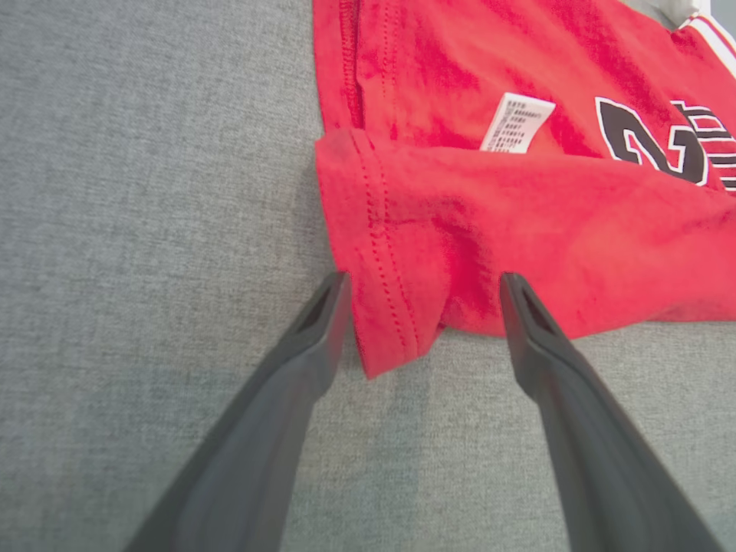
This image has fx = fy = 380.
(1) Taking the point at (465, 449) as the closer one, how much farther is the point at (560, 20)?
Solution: 2.1 inches
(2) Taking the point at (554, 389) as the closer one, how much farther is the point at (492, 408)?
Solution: 2.6 inches
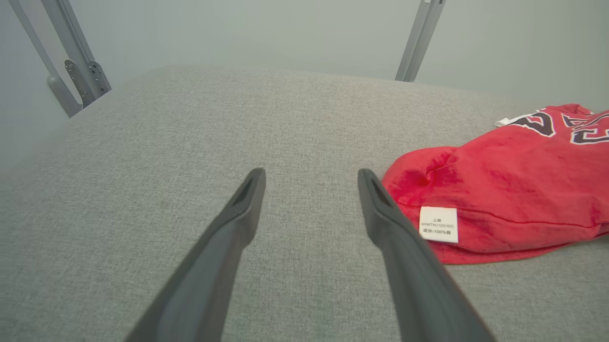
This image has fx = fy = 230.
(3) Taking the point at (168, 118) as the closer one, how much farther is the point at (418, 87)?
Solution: 4.4 inches
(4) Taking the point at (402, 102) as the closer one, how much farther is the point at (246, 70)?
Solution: 2.0 inches
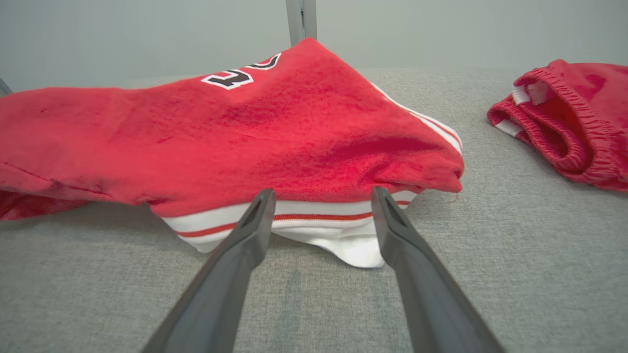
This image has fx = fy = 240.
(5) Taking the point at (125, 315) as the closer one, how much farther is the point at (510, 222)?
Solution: 1.0 inches
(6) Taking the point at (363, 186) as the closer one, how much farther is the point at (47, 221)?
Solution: 2.3 inches
